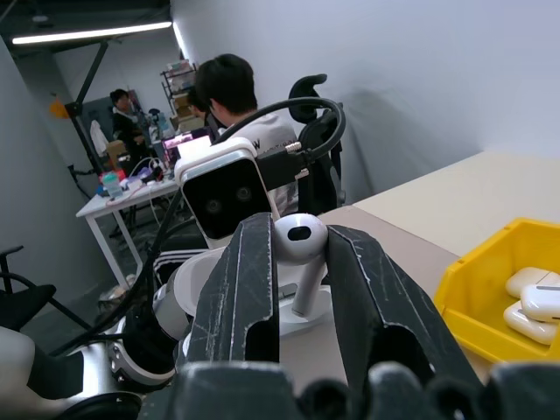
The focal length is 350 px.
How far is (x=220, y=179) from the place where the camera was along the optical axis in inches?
6.98

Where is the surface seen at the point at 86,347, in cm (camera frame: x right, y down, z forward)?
(-16.4, 11.9, 29.6)

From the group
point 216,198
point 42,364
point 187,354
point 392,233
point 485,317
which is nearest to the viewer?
point 187,354

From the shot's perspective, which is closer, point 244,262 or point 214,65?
point 244,262

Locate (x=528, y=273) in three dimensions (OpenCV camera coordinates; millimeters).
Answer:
(270, 68, 367)

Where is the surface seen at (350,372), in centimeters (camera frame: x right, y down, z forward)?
(1.6, 3.5, 7.4)

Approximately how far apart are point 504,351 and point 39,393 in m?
0.369

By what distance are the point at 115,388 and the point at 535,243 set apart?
43.2cm

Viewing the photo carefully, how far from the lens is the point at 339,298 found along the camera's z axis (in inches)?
3.24

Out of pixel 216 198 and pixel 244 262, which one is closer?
pixel 244 262

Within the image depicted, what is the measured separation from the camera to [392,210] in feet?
2.249

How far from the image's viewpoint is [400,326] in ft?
0.200

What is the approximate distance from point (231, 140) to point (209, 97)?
94.7cm

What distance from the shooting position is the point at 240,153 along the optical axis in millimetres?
177

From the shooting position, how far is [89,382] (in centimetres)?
27.1

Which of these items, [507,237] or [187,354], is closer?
[187,354]

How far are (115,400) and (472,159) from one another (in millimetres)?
861

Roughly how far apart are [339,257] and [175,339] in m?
0.230

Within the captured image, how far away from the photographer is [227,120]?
110.3 centimetres

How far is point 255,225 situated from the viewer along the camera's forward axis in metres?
0.089

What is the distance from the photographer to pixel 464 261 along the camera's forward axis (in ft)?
1.101

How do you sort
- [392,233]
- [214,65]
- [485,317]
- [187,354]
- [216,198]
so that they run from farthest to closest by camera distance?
[214,65], [392,233], [485,317], [216,198], [187,354]

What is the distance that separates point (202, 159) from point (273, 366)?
0.468ft
